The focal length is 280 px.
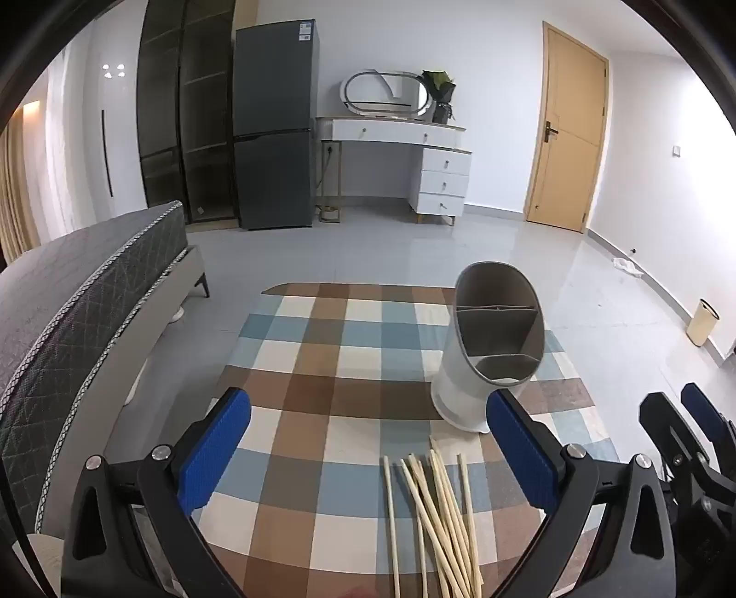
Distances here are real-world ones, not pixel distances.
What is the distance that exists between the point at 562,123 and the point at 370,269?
2358mm

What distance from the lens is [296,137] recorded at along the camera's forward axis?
1363 millimetres

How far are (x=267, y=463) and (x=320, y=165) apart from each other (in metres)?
2.053

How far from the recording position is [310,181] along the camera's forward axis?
1.562m

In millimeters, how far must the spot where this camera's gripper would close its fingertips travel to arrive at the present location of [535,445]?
81

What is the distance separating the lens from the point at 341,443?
0.990 ft

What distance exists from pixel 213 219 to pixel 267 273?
87.7cm

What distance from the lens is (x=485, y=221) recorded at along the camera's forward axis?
213.2 centimetres

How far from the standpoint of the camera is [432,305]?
0.523m

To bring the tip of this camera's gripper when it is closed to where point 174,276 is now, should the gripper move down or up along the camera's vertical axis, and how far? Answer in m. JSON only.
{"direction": "up", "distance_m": 0.163}

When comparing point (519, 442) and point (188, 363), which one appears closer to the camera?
point (519, 442)

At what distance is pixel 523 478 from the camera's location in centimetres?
7.0

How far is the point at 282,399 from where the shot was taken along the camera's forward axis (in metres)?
0.345

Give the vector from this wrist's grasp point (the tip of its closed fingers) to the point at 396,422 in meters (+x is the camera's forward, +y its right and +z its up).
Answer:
(0.196, 0.036, -0.098)

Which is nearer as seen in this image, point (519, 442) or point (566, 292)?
point (519, 442)

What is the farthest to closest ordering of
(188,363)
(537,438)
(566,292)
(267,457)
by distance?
(566,292) > (188,363) > (267,457) > (537,438)

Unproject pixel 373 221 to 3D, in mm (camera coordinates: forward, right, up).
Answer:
(1879, 46, 632)

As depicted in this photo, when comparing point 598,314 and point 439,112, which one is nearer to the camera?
point 598,314

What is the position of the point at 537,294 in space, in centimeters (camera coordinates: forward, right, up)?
(125.0, 86.6, 9.9)

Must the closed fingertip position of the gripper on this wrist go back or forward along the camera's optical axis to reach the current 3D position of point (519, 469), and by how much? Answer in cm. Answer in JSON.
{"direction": "back", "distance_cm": 5.6}

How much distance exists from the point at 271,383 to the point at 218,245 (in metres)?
1.471

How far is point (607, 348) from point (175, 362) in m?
1.748

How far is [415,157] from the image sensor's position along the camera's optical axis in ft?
5.695

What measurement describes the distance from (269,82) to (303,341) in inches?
61.67

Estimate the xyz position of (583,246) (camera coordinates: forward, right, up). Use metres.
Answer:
(2.006, 2.007, 0.619)

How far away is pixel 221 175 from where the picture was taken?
151.8 cm

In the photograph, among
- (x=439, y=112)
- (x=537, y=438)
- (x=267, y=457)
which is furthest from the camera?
(x=439, y=112)
